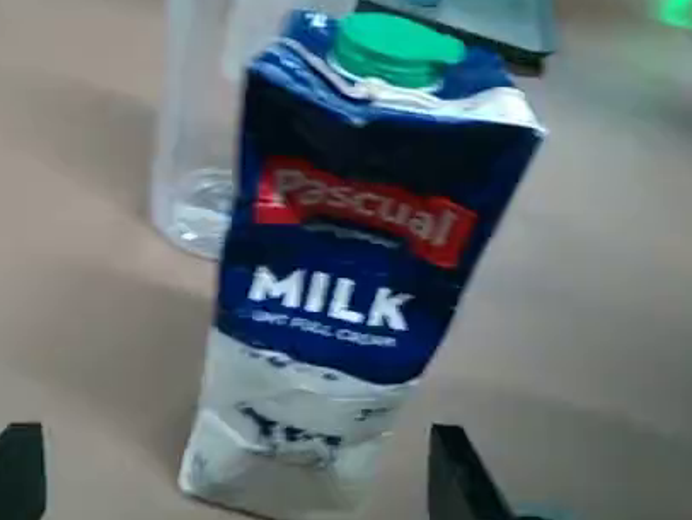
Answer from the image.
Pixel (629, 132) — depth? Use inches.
Around 24.7 in.
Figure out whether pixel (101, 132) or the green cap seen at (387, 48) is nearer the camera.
The green cap seen at (387, 48).
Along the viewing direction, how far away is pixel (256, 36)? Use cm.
Around 28.7 cm.
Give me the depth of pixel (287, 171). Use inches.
Around 6.4 in.
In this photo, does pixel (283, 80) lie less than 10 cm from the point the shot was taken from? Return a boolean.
False
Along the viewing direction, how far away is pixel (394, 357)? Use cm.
Around 20.1 cm.
